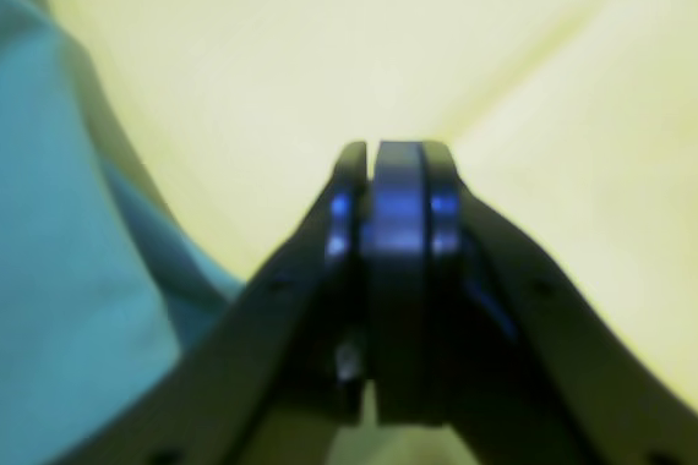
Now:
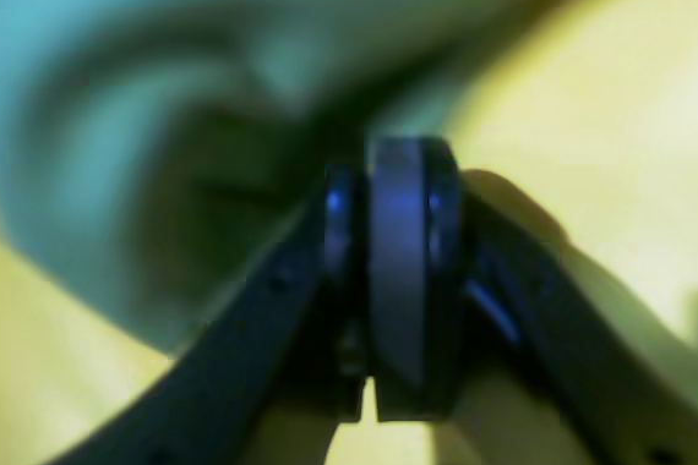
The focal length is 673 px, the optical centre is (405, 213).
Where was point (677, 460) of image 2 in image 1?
on the gripper
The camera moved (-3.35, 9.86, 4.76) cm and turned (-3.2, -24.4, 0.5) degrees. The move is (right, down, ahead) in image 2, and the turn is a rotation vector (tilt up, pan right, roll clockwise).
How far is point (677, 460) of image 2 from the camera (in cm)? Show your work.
In image 1: it moves with the camera, so can't triangulate
Estimated depth ≈ 5.8 cm
